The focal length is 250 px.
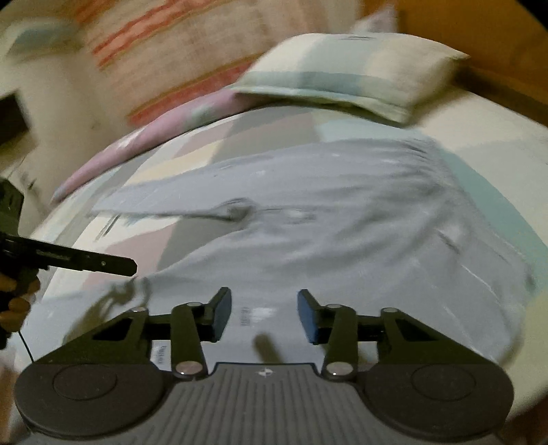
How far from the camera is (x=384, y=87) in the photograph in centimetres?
36.7

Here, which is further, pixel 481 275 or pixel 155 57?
pixel 155 57

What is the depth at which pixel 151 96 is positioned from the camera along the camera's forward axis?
2.139m

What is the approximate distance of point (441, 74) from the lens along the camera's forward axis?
1.237 ft

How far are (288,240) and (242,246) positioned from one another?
0.159 ft

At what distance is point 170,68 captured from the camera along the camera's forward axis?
1969 millimetres

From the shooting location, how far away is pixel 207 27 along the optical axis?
1.728 metres

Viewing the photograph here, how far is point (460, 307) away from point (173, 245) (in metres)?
0.315

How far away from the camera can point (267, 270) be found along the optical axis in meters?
0.221

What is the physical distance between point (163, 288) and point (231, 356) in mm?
123

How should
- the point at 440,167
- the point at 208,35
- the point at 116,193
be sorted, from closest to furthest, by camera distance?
the point at 440,167
the point at 116,193
the point at 208,35

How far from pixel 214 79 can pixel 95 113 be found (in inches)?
53.13

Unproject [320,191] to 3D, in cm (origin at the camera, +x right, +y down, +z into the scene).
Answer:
(6.2, -5.0, 28.5)

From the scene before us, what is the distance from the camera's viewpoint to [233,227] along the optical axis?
29.0cm

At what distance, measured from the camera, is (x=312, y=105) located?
2.030ft

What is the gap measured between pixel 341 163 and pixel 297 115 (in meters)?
0.337

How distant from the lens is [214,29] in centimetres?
174.9

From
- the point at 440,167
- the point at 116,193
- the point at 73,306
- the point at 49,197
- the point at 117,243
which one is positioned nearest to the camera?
the point at 440,167

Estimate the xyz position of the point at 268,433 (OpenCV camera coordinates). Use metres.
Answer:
(0.000, 0.036, 0.036)

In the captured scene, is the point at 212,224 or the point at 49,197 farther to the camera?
the point at 49,197

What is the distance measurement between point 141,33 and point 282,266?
2.784m

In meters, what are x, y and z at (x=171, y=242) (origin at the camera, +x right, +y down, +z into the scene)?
(-0.126, 0.009, 0.327)

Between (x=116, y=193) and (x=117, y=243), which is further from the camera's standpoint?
(x=116, y=193)
